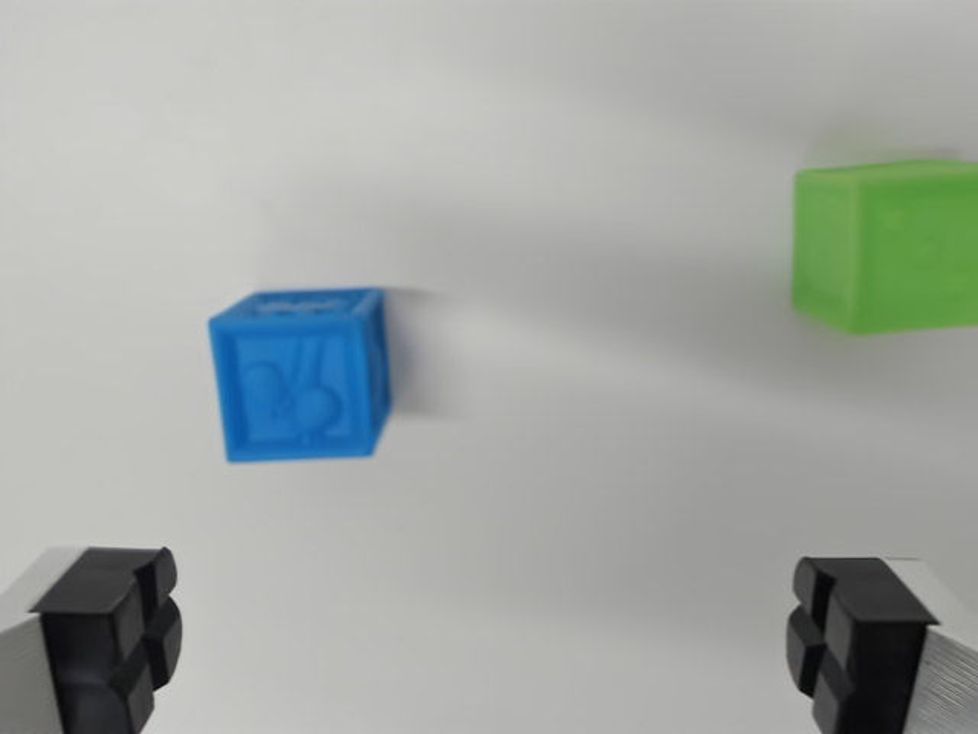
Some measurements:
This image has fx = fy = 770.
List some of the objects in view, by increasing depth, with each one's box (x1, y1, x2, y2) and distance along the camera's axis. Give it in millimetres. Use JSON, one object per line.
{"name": "green block", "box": [793, 161, 978, 333], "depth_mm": 260}
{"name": "blue block", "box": [209, 289, 391, 462], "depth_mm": 275}

